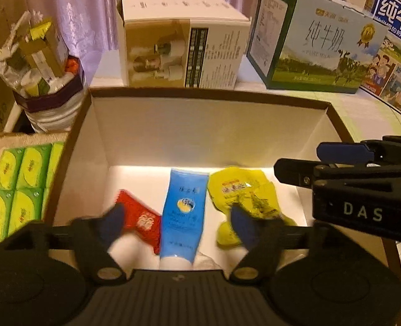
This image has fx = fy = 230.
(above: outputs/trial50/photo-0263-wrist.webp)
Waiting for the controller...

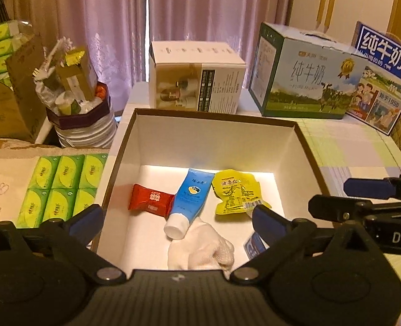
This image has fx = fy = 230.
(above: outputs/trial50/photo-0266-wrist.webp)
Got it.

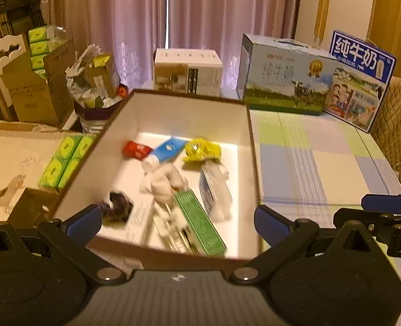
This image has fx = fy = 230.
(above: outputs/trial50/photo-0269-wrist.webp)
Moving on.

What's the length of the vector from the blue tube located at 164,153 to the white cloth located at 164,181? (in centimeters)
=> 10.1
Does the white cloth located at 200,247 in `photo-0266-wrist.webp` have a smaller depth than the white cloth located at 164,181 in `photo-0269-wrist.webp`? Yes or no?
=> Yes
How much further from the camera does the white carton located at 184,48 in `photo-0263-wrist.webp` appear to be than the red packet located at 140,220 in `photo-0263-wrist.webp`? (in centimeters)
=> 7.6
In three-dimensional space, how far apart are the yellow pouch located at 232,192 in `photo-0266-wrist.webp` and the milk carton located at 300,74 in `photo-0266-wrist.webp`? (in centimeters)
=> 31.5
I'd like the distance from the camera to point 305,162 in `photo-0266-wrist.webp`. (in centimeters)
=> 30.1
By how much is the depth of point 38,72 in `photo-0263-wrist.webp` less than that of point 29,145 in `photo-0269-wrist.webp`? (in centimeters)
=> 24.7
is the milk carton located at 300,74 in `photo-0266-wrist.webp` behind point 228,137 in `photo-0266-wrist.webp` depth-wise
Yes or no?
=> Yes
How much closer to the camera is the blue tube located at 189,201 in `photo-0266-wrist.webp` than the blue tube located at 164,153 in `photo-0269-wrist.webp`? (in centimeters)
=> 13.3
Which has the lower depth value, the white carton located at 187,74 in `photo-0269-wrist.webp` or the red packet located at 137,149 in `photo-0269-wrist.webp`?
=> red packet
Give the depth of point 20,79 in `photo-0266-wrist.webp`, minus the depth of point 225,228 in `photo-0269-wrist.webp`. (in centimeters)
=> 29.7
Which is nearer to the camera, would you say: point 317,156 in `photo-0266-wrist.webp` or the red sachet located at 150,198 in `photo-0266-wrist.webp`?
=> red sachet located at 150,198 in `photo-0266-wrist.webp`
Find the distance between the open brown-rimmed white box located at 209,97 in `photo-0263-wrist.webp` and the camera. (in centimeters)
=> 20.1
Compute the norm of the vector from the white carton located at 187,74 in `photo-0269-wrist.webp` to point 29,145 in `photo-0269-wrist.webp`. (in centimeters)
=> 82.6
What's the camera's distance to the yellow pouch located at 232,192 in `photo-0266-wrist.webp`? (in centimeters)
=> 35.2
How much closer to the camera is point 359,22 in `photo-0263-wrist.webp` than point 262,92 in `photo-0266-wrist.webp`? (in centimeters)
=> 22.1
